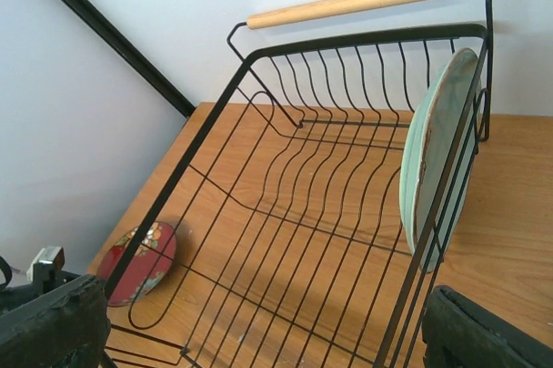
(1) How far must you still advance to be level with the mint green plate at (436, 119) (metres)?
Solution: 0.183 m.
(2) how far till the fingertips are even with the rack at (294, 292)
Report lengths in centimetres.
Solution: 25.8 cm.
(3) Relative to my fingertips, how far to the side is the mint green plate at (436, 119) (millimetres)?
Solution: Right by 124 mm.
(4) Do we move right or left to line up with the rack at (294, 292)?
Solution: Right.
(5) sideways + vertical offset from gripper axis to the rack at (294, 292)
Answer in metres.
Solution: Right by 0.035 m / down by 0.265 m.
